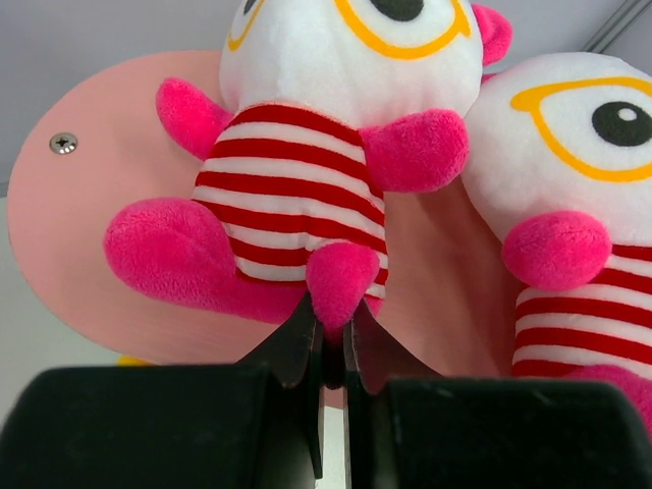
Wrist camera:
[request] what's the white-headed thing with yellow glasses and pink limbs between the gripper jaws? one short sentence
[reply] It's a plush toy.
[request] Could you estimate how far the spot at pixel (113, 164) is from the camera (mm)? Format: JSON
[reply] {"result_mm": 201}
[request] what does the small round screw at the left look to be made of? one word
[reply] Metal
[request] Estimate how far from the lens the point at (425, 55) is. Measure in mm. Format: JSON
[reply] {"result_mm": 148}
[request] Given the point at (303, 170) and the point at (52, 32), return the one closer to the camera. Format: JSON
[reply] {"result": "point at (303, 170)"}
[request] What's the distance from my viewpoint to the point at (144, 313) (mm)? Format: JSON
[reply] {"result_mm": 178}
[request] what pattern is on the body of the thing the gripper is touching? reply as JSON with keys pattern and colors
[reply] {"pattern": "stripes", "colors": ["red", "white"]}
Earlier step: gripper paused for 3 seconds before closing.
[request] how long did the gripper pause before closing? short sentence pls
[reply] It paused for 3 seconds.
